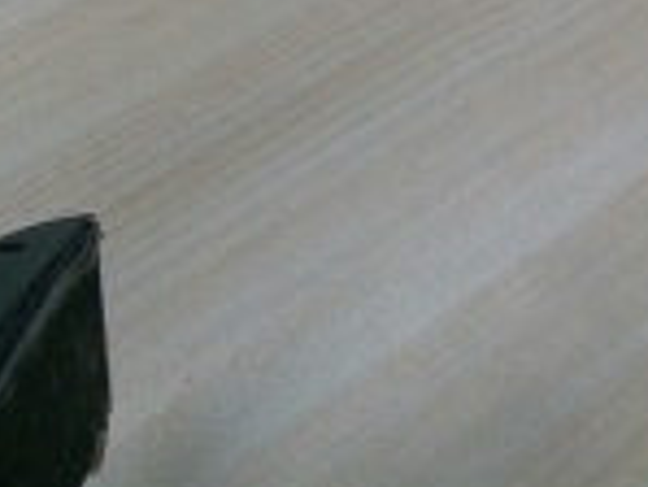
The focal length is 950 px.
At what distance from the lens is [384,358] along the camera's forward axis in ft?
0.43

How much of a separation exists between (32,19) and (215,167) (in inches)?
1.68

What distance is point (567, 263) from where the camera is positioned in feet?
0.45

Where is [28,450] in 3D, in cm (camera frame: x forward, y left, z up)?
(7.8, 2.4, -1.7)

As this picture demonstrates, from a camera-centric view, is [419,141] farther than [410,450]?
Yes

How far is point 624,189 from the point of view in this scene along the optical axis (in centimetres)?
14.3

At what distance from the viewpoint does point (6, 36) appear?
0.506 feet

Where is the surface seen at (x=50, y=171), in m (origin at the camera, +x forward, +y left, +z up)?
(0.143, 0.041, 0.011)

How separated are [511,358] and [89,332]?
6.2 cm

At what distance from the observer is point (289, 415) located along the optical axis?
126 mm

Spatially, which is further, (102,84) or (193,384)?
(102,84)

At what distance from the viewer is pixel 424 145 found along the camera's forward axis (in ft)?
0.48

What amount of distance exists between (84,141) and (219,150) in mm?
21

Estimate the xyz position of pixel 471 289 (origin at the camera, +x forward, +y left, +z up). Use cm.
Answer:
(13.5, -2.1, -0.6)

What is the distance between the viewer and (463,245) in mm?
138

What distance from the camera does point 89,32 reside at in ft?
0.51

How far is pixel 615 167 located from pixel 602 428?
1.64 inches

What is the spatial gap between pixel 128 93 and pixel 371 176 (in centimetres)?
4.1

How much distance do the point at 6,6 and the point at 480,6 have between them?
80 millimetres

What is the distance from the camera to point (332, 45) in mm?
155
